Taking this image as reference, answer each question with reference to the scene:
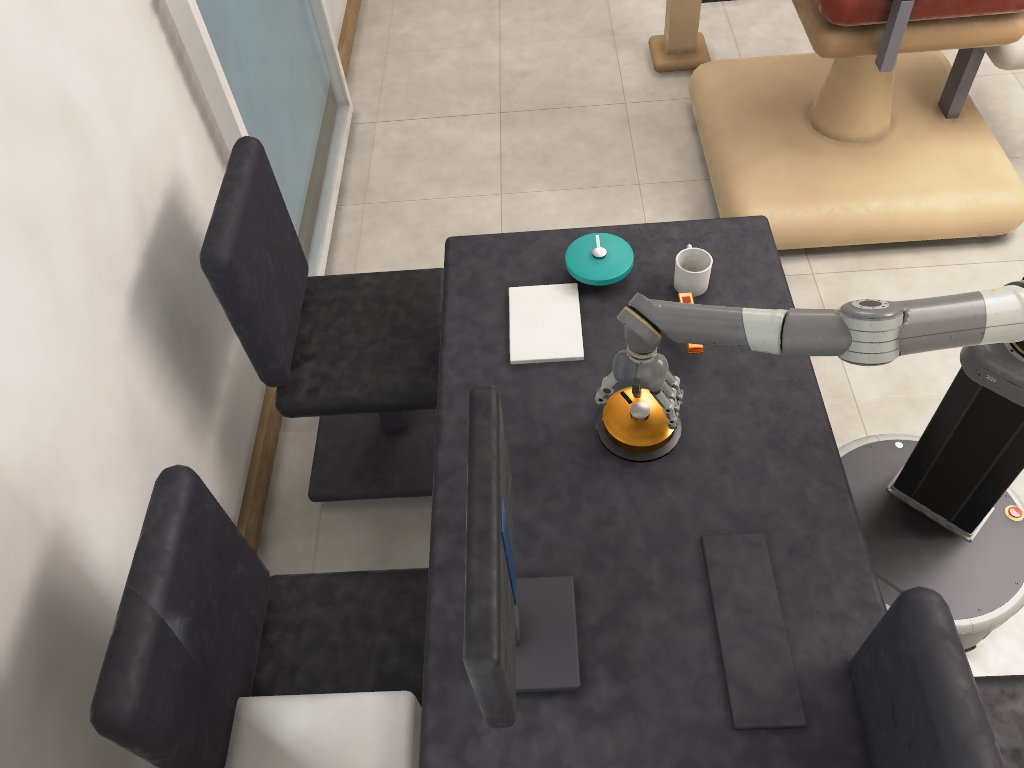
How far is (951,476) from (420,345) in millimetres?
1439

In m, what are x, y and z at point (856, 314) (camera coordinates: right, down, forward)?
(0.574, -0.116, 1.365)

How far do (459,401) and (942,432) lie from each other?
3.884ft

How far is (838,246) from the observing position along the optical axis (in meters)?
3.225

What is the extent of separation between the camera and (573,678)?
4.964ft

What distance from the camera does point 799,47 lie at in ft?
13.370

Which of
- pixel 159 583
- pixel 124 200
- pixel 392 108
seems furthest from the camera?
pixel 392 108

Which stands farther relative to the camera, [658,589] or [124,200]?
[124,200]

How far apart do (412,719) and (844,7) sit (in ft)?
7.983

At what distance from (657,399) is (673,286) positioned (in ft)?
1.720

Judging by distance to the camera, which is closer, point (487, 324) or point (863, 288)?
point (487, 324)

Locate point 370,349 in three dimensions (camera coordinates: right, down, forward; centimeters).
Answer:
(-40.3, -9.8, 233.1)

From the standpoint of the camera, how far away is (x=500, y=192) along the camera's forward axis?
3.580 m

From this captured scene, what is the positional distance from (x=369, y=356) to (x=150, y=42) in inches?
39.29

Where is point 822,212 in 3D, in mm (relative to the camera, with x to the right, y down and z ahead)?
(1161, -641, 3062)

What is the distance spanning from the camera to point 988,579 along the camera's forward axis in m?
2.104

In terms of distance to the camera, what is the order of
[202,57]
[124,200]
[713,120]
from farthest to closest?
[713,120] → [202,57] → [124,200]

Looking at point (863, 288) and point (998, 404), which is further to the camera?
point (863, 288)

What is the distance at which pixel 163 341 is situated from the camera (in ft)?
6.972

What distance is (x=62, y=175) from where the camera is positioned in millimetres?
1721

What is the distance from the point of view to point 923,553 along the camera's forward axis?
2.160m

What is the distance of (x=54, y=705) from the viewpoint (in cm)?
159.1

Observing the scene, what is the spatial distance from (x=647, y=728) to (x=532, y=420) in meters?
0.710
